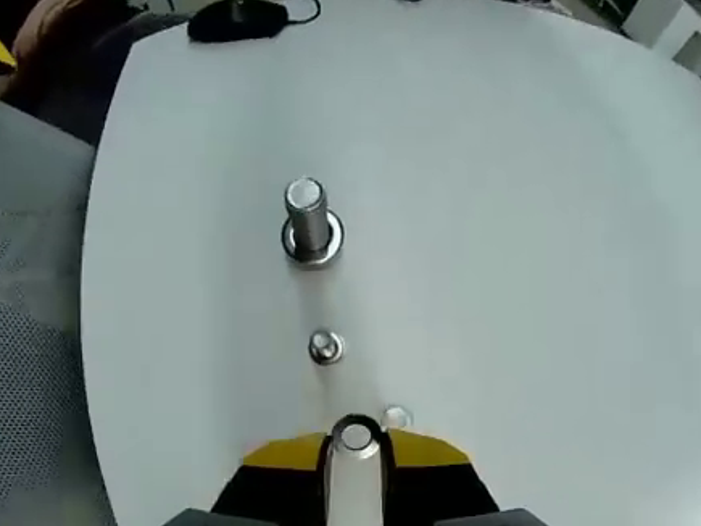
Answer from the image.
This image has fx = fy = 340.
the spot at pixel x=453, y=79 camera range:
10.8 inches
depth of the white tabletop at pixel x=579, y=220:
9.3 inches
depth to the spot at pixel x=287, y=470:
3.0 inches
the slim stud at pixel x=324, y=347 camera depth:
7.8 inches
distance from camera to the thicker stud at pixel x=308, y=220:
6.3 inches
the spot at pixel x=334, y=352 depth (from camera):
7.7 inches
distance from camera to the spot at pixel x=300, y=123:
9.9 inches
